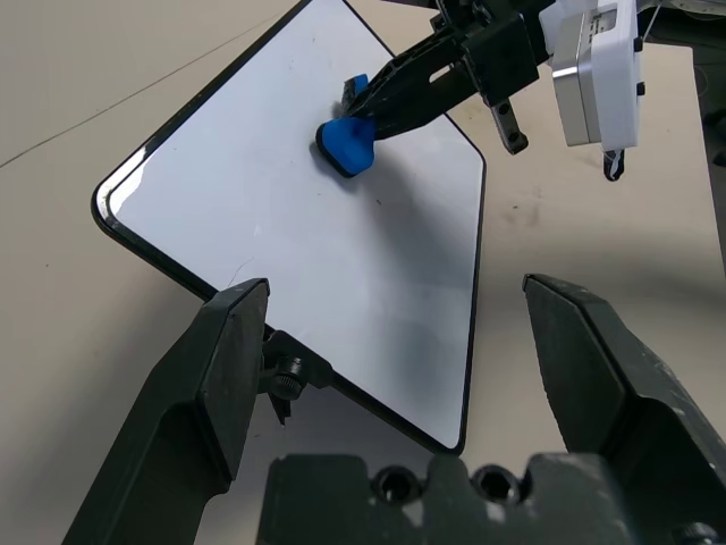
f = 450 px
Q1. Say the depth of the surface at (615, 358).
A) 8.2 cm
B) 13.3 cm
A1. A)

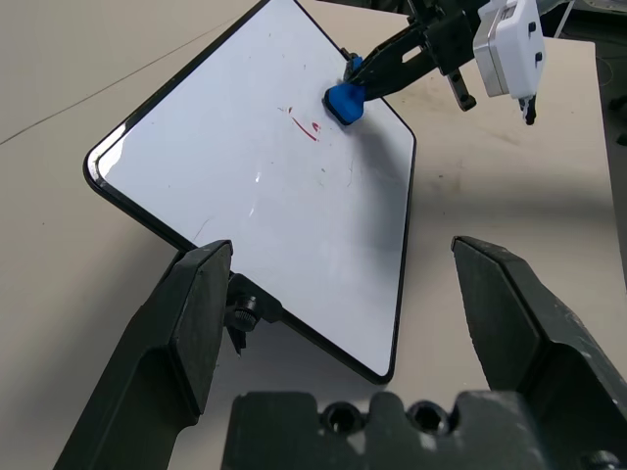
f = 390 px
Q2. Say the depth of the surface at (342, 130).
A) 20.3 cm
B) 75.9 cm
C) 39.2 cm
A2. A)

